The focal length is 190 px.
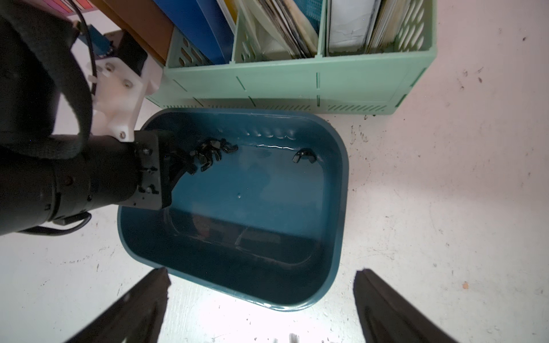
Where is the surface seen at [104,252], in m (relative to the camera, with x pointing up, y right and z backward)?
(-0.120, -0.255, -0.305)

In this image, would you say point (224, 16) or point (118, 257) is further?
point (118, 257)

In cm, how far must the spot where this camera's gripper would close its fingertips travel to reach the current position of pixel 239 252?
15.7

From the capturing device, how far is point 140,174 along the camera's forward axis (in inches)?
7.08

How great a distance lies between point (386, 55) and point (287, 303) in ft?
0.672

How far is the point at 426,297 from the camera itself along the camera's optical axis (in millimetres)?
188

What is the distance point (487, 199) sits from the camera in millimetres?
187

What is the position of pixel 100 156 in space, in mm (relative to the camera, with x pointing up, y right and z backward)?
(11, -129, -151)

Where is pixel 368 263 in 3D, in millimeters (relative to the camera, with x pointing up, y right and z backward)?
(-92, 110, -205)

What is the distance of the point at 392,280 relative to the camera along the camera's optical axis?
0.197 m

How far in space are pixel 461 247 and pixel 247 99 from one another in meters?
0.271

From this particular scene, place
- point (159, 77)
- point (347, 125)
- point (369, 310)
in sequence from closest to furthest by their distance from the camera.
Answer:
point (369, 310), point (159, 77), point (347, 125)

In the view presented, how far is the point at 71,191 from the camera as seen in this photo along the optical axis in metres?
0.134

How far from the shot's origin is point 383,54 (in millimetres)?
151

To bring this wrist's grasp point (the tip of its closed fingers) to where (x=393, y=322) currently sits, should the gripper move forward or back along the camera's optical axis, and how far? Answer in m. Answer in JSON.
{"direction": "back", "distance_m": 0.026}

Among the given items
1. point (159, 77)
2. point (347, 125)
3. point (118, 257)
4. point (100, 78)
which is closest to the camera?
point (100, 78)

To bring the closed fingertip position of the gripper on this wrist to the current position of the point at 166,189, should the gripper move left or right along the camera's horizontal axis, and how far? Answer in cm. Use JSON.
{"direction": "left", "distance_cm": 9.6}

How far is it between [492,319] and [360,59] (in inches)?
9.66

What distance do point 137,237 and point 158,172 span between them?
0.358 feet

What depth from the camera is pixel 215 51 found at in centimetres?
24.4

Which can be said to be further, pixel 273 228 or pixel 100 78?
pixel 273 228

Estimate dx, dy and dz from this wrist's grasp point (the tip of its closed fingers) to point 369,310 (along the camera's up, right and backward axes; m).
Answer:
(-0.006, 0.045, 0.011)

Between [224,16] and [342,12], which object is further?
[224,16]

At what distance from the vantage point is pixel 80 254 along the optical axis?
31.9 cm

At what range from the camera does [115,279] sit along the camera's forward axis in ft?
0.954

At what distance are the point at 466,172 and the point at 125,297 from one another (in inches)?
11.40

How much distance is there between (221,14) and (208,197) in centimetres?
20.8
